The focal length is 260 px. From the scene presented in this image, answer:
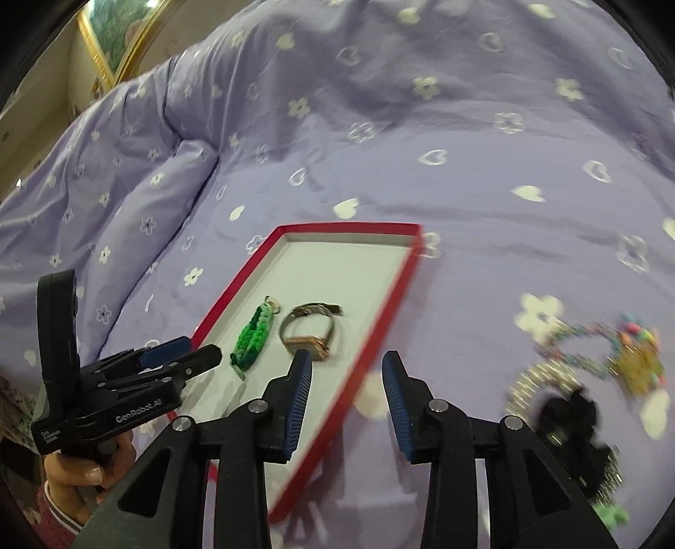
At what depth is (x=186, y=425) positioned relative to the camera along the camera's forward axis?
62 mm

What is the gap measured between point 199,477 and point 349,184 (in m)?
0.386

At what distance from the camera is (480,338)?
17.5 cm

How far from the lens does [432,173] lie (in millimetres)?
299

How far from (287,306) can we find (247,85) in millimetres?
500

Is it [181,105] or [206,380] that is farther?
[181,105]

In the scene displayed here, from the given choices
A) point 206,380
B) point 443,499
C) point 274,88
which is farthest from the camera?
point 274,88

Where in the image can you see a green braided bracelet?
(252, 336)

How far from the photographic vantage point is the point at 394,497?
124 mm

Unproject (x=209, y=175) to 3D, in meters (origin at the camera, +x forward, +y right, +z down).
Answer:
(0.614, -0.379, -0.322)

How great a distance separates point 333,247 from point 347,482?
0.252 metres

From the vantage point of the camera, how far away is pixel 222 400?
0.229 meters

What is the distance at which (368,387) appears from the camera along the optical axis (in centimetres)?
18.5

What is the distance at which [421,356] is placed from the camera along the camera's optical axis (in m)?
0.187

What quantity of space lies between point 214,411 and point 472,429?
0.810ft

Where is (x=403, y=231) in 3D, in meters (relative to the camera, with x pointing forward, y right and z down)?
(0.256, 0.062, -0.059)

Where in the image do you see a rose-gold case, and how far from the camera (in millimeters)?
(316, 348), 209 millimeters

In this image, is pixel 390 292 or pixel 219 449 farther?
pixel 390 292

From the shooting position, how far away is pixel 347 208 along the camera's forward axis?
0.356 meters
